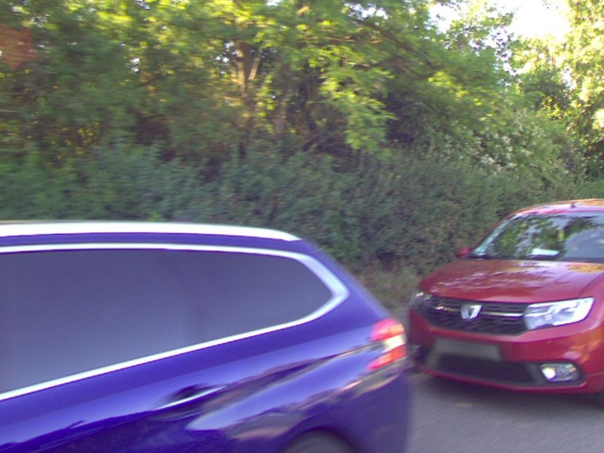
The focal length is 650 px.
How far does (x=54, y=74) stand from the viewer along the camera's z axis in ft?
19.2

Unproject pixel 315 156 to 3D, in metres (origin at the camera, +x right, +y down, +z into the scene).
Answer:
(0.20, -1.00, 9.57)

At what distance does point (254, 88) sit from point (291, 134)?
2.58 feet

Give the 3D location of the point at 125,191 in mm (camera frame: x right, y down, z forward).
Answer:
(-1736, -337, 6268)

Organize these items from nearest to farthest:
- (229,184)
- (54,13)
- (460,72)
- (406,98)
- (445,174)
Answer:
(54,13), (229,184), (460,72), (445,174), (406,98)

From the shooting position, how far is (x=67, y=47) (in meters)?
6.11

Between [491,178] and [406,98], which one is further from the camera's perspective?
[406,98]

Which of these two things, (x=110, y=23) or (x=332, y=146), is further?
(x=332, y=146)

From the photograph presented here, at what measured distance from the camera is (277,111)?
9.19 m

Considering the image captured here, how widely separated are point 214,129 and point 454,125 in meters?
4.75

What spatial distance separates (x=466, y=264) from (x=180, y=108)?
355 cm

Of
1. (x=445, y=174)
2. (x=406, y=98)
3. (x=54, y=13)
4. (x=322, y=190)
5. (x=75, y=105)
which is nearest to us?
(x=54, y=13)

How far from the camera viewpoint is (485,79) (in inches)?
332

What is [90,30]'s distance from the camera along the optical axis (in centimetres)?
704

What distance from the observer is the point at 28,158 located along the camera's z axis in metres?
6.68

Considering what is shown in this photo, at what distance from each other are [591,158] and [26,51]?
13.4 meters

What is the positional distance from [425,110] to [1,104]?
25.1 ft

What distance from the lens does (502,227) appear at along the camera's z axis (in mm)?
6400

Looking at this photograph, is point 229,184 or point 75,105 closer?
point 75,105

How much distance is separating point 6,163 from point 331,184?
12.9ft

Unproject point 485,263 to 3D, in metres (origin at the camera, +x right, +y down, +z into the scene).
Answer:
(1.53, 0.29, 5.48)

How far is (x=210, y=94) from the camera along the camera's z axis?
7.51 metres

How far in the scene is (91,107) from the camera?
6215mm
